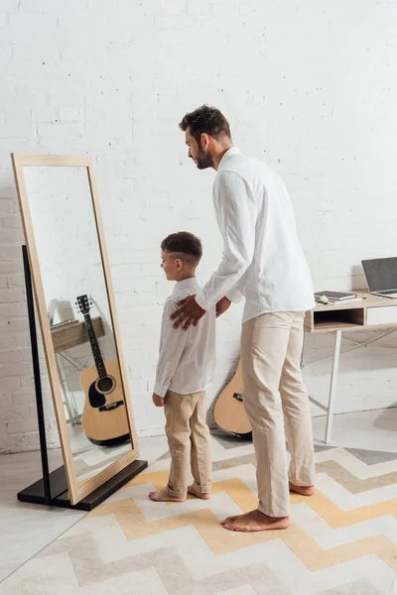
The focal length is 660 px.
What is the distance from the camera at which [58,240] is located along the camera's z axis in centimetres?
245

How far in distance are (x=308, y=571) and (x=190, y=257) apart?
1.07m

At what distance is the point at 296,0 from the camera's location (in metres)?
3.06

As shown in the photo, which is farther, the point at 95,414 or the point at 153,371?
the point at 153,371

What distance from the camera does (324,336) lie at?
11.1ft

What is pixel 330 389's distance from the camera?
3021mm

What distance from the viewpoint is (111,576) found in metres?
1.98

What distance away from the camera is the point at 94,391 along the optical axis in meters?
2.61

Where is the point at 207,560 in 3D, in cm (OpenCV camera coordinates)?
(3, 82, 205)

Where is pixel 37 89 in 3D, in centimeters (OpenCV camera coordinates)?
(-70, -91, 285)

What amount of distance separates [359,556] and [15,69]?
2.34m

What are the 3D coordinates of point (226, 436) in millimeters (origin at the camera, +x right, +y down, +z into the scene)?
(136, 670, 3148)

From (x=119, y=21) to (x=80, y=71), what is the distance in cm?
28

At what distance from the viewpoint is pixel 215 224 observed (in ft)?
10.4

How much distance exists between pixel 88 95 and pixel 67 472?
5.31 ft

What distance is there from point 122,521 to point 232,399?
100 centimetres

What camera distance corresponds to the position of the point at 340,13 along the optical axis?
312cm

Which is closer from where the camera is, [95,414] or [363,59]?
[95,414]

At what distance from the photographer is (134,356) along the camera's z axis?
3.14 m

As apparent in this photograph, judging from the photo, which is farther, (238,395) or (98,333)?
(238,395)

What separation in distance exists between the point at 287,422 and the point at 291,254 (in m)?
0.67
